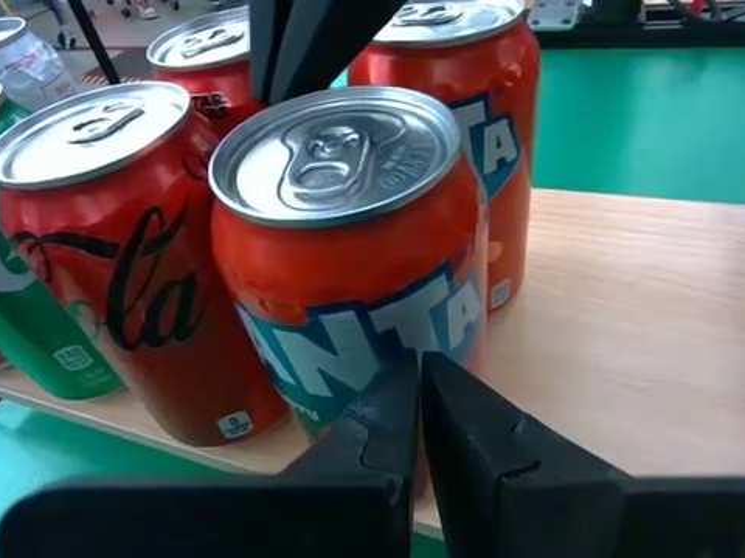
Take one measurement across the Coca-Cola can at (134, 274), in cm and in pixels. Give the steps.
Actual size ≈ 12.2 cm
Opposite edges: (81, 94), (184, 442)
Apparent size = √((184 - 81)² + (442 - 94)²) = 363 px
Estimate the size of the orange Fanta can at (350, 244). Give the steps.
Actual size ≈ 5.8 cm
Opposite edges: (233, 297), (481, 186)
Apparent size = √((481 - 233)² + (297 - 186)²) = 272 px
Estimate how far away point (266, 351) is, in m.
0.119
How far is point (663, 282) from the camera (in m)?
0.224
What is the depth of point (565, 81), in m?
0.471
